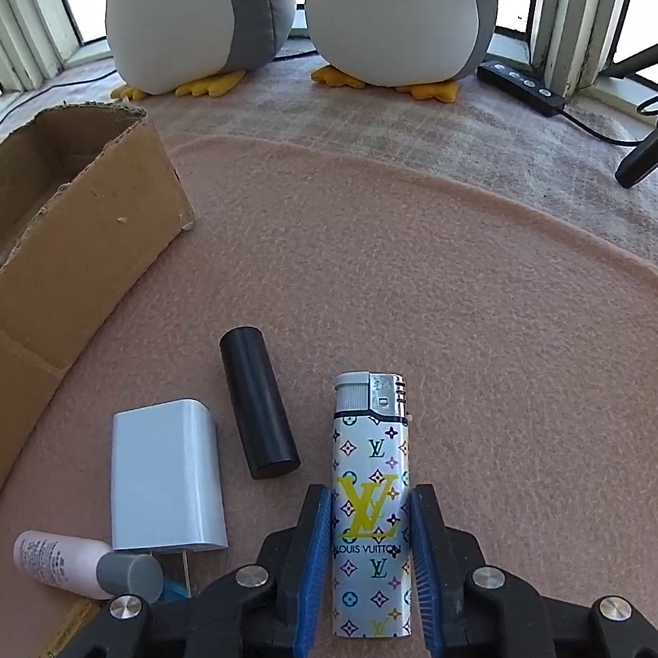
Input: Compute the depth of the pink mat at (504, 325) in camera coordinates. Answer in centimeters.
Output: 15.4 centimeters.
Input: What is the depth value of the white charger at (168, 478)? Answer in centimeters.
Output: 11.4 centimeters.
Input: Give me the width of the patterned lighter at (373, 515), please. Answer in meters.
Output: 0.020 meters.
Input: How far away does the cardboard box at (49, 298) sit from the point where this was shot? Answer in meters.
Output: 0.123 meters.
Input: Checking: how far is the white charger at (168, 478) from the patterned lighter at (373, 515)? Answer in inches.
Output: 2.4 inches.
